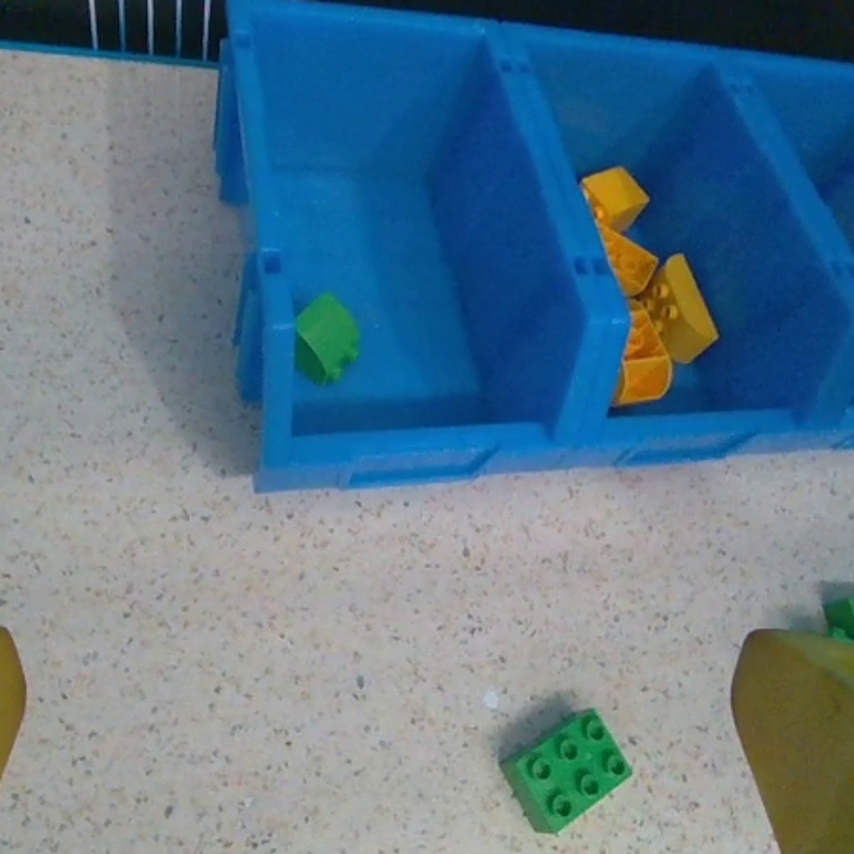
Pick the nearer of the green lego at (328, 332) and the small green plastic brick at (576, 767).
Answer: Comparing the green lego at (328, 332) with the small green plastic brick at (576, 767), the nearer to the camera is the small green plastic brick.
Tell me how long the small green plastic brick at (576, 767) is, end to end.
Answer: Measured along its longest side, the small green plastic brick at (576, 767) is about 2.0 in.
